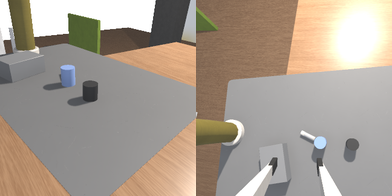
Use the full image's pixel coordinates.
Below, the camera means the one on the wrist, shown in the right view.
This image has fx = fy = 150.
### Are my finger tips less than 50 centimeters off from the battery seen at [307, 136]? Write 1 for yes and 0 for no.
1

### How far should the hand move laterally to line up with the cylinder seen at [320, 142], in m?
0.05 meters right.

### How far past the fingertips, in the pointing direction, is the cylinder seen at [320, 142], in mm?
287 millimeters.

